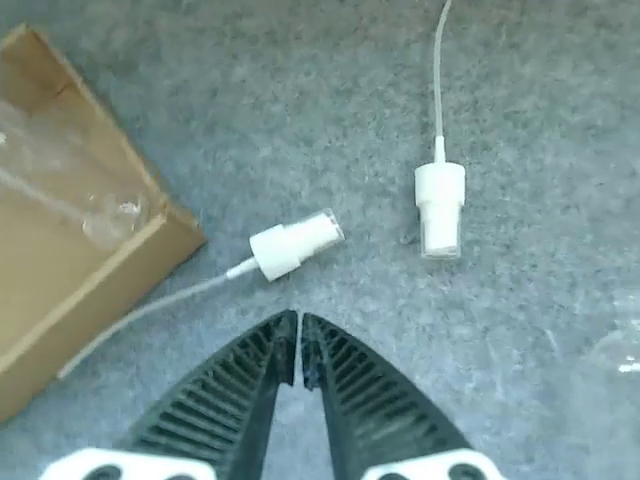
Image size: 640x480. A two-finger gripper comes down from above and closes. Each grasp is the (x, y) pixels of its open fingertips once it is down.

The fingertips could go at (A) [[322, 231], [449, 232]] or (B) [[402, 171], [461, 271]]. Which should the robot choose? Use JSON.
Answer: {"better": "B", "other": "finger_hits_object"}

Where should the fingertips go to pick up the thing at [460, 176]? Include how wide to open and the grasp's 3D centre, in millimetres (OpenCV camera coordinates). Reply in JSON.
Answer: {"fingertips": [[394, 218], [488, 214]], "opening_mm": 42, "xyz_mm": [51, -11, 209]}

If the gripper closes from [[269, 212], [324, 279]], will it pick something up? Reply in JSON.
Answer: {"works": true}

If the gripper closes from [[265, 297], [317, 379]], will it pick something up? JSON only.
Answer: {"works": false, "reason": "misses"}

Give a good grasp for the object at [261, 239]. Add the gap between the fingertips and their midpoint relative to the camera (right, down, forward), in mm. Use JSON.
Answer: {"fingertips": [[278, 210], [321, 279]], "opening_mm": 43, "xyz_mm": [-15, 2, 218]}

